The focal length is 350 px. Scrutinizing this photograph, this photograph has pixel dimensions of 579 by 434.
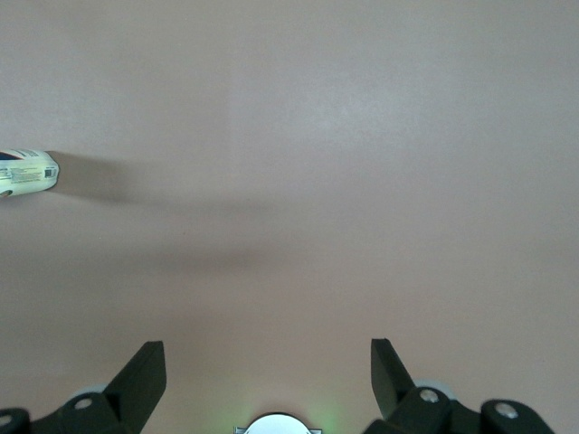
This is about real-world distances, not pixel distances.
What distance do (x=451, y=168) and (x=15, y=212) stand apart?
0.814 metres

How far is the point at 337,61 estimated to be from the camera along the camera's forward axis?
0.595 meters

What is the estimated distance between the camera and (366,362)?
2.337 ft

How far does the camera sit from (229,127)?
0.618 m

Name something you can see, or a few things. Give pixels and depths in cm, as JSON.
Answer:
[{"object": "can", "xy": [28, 172], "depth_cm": 55.6}]

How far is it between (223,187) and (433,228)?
1.303ft

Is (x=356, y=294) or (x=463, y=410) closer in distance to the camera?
(x=463, y=410)

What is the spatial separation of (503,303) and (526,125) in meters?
0.340

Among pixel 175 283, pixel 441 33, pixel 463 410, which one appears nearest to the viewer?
pixel 463 410

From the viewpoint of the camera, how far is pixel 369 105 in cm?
60.9

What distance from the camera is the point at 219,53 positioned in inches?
23.35

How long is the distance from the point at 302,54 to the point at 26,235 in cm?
61.4

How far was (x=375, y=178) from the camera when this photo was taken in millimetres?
636

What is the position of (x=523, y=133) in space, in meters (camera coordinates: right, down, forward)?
(0.412, -0.152, 0.617)

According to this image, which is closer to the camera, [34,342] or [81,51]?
[81,51]

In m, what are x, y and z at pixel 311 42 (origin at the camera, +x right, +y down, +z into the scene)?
(0.034, -0.298, 0.589)

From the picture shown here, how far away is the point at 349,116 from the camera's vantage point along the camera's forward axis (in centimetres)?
61.3

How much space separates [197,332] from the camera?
27.61 inches
